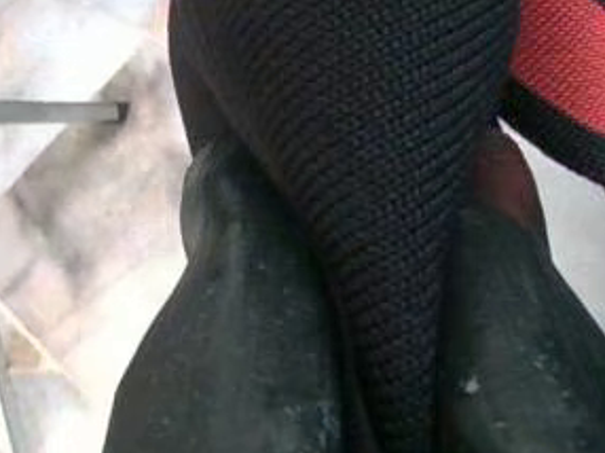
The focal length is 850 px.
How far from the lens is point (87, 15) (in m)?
1.051

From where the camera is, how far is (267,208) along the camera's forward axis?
0.229ft

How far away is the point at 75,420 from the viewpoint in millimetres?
799

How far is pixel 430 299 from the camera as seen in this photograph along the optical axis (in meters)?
0.065

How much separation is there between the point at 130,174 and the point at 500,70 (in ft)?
2.885

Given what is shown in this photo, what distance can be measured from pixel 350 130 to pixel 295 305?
14 millimetres

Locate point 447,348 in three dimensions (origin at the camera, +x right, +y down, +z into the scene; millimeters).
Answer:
(11, 9, 64)

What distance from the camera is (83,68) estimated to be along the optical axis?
3.308ft

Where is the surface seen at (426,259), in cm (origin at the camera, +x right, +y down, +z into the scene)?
(0.9, 0.2, 6.5)

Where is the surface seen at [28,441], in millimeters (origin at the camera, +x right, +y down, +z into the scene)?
(-252, 196, 794)

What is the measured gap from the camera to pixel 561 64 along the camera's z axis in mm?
82

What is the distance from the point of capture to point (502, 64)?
2.73 inches

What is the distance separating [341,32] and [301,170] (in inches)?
0.44

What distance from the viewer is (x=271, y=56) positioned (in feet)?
0.214

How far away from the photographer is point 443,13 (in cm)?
6.4

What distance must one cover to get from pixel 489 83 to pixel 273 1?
19 millimetres
